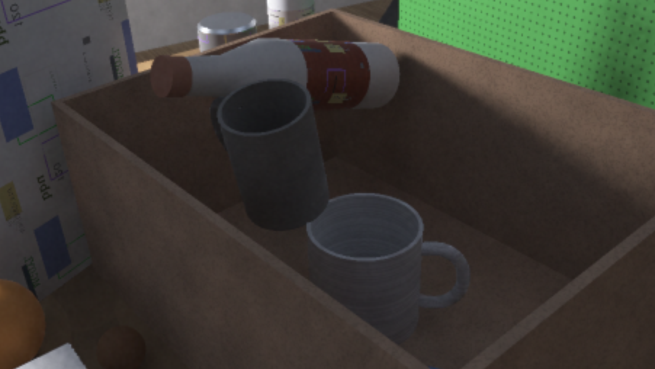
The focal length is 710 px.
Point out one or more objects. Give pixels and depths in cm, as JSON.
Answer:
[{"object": "mug", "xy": [378, 278], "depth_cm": 50.2}, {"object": "bottle", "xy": [297, 60], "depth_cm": 55.5}]

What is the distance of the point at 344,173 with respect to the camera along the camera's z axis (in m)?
0.762

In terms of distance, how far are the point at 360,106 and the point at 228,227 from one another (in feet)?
0.894

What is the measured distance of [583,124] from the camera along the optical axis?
21.27 inches

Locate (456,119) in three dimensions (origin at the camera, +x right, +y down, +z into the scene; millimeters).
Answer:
(114, -57, 635)

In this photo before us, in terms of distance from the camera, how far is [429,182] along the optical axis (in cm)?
69.4

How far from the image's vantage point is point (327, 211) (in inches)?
22.00

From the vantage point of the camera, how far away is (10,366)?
0.506 metres

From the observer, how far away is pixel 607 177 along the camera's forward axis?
542mm

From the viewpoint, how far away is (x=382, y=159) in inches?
28.90

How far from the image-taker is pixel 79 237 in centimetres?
62.3

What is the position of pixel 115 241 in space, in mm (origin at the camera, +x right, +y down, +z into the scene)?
(-169, 46, 556)
